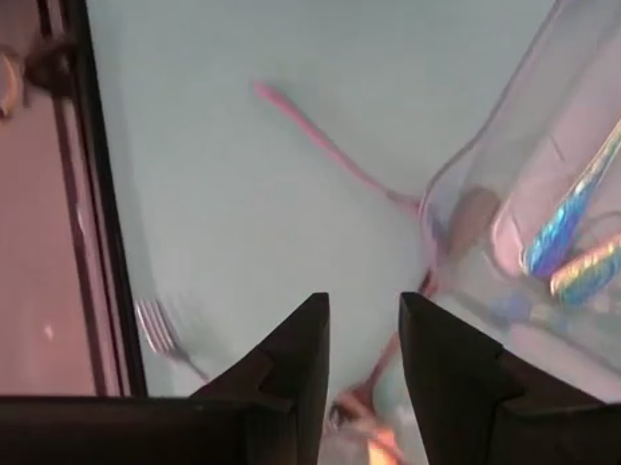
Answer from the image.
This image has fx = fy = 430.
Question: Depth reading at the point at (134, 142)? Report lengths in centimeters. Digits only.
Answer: 38.7

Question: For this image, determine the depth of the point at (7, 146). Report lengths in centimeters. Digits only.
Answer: 205.6

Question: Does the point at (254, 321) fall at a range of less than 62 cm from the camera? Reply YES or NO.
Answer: YES

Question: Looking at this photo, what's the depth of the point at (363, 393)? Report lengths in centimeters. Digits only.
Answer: 26.2

